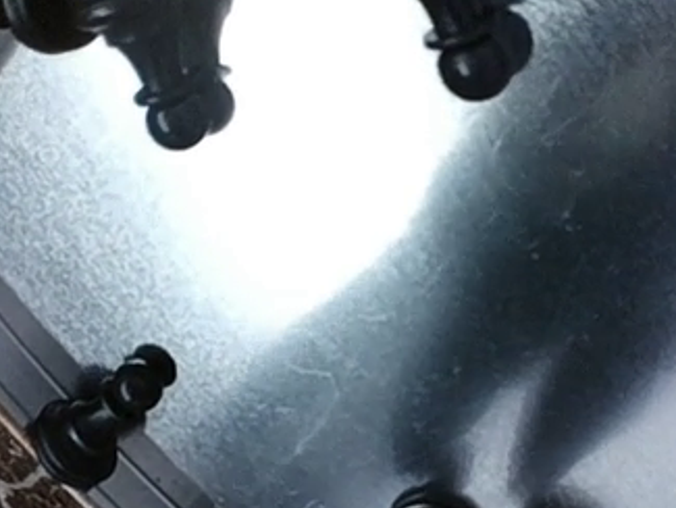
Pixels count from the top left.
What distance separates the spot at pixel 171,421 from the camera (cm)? Around 11.8 cm
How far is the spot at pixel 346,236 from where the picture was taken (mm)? Around 93 mm
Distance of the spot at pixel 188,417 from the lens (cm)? Around 11.6 cm
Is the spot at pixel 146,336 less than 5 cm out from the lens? No
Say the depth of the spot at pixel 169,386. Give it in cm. Around 11.4 cm
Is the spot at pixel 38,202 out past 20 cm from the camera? No
